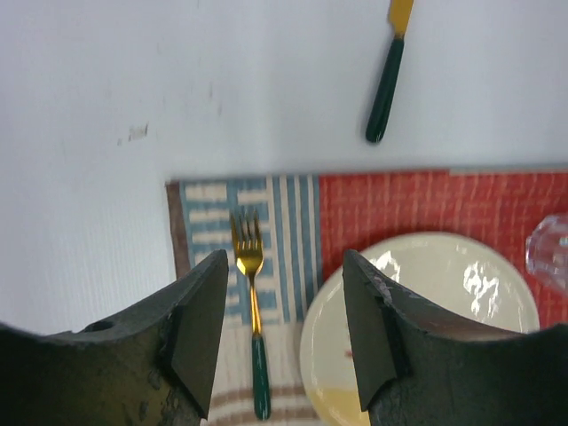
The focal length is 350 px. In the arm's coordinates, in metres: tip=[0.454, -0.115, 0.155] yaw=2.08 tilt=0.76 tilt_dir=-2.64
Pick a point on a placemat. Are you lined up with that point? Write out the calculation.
Placemat: at (314, 216)
Where the gripper would land, going straight down: (283, 217)
Offset right in the picture ≈ 0.025 m
Offset up in the picture ≈ 0.000 m
Picture right, in the arm's axes = (cos(yaw), sin(yaw)) = (cos(2.08), sin(2.08)) = (-0.487, 0.873)
Picture up, in the arm's axes = (-sin(yaw), cos(yaw)) = (-0.873, -0.487)
Move = offset right · picture right + offset up · picture up = 0.025 · (-0.487, 0.873) + 0.000 · (-0.873, -0.487) = (-0.012, 0.022) m
Target = tip + move = (0.454, -0.115) + (-0.012, 0.022) = (0.442, -0.093) m
Length of the move = √((-0.012)² + 0.022²) = 0.025 m
Lined up (within 0.02 m)? 0.025 ≥ 0.02, so no
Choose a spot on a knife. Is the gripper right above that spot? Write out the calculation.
Knife: at (399, 13)
Where the gripper would land, going straight down: (283, 217)
Offset right in the picture ≈ 0.090 m
Offset up in the picture ≈ 0.157 m
Picture right, in the arm's axes = (cos(yaw), sin(yaw)) = (cos(2.08), sin(2.08)) = (-0.487, 0.873)
Picture up, in the arm's axes = (-sin(yaw), cos(yaw)) = (-0.873, -0.487)
Move = offset right · picture right + offset up · picture up = 0.090 · (-0.487, 0.873) + 0.157 · (-0.873, -0.487) = (-0.181, 0.002) m
Target = tip + move = (0.454, -0.115) + (-0.181, 0.002) = (0.273, -0.113) m
Length of the move = √((-0.181)² + 0.002²) = 0.181 m
Lined up (within 0.02 m)? 0.181 ≥ 0.02, so no
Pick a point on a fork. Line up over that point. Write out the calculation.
Fork: at (247, 241)
Where the gripper would land, going straight down: (283, 217)
Offset right in the picture ≈ -0.030 m
Offset up in the picture ≈ -0.021 m
Picture right, in the arm's axes = (cos(yaw), sin(yaw)) = (cos(2.08), sin(2.08)) = (-0.487, 0.873)
Picture up, in the arm's axes = (-sin(yaw), cos(yaw)) = (-0.873, -0.487)
Move = offset right · picture right + offset up · picture up = -0.030 · (-0.487, 0.873) + (-0.021) · (-0.873, -0.487) = (0.033, -0.016) m
Target = tip + move = (0.454, -0.115) + (0.033, -0.016) = (0.487, -0.131) m
Length of the move = √(0.033² + (-0.016)²) = 0.037 m
Lined up before moving (within 0.02 m)? 0.037 ≥ 0.02, so no
